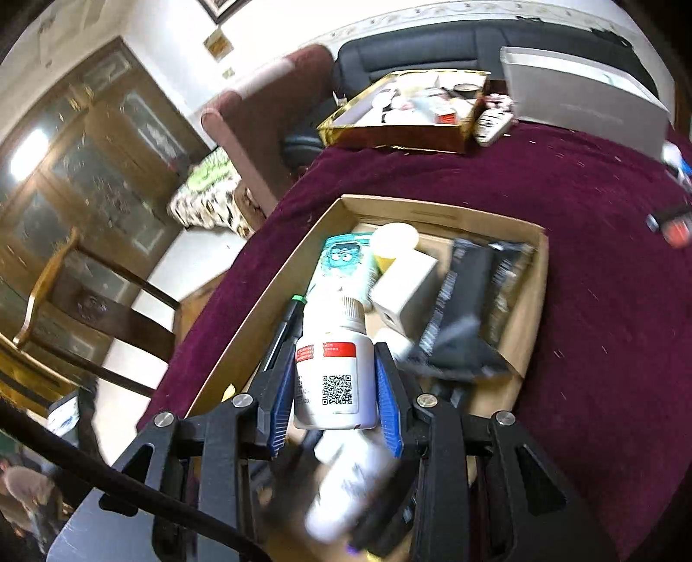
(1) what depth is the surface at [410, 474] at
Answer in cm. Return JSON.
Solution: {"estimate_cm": 12.3}
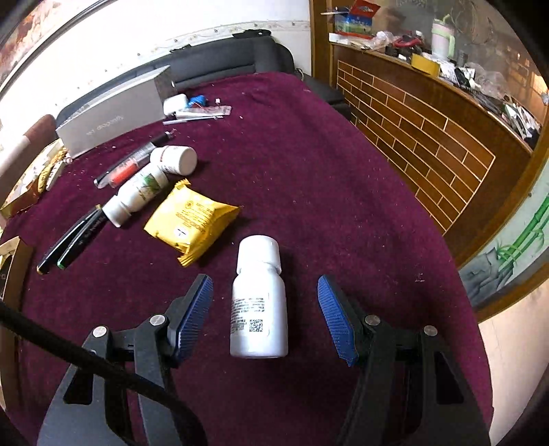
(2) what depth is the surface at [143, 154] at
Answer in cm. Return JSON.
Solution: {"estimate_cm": 26.0}
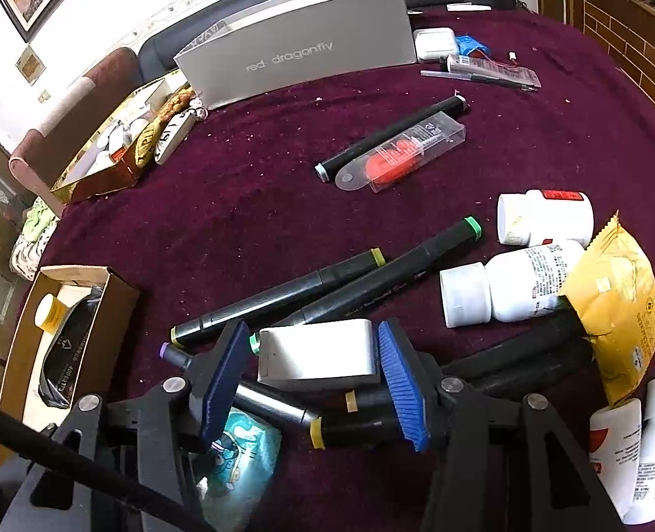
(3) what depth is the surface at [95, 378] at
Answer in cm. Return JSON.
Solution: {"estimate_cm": 16.8}
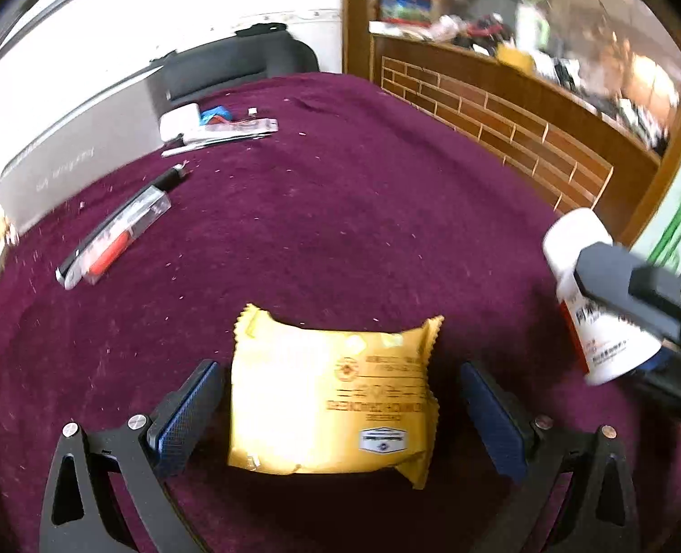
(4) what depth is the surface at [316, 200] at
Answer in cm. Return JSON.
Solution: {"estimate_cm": 18.1}
